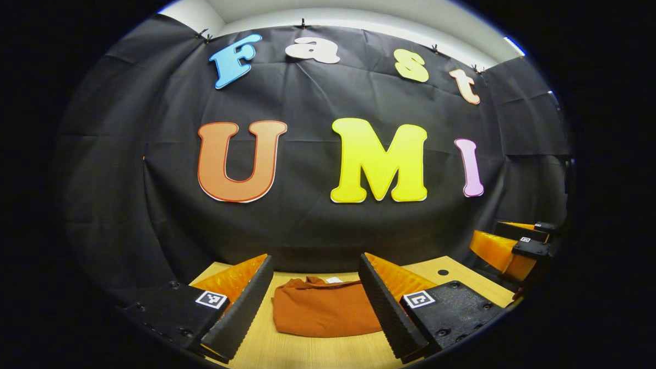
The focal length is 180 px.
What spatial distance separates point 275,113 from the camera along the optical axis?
51.5cm

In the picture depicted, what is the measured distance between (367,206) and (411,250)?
31.4 centimetres

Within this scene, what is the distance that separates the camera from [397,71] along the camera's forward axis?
0.56 meters

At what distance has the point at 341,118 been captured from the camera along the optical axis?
0.53 metres

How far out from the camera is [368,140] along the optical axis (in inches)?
21.05

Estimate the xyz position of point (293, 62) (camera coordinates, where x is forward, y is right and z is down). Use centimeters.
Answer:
(50.7, -12.2, -52.5)

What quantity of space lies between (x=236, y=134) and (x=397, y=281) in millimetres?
596

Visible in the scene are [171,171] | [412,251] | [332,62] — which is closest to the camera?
[171,171]

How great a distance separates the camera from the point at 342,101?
53.1 centimetres

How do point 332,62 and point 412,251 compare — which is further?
point 412,251

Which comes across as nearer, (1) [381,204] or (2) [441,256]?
(1) [381,204]

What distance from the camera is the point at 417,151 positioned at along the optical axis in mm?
550

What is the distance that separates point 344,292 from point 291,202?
38.5 centimetres

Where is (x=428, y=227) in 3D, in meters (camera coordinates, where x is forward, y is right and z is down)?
(0.581, 0.389, 0.188)

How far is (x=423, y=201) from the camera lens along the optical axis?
556 millimetres

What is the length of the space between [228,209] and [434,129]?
807mm

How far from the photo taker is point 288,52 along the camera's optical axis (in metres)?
0.50
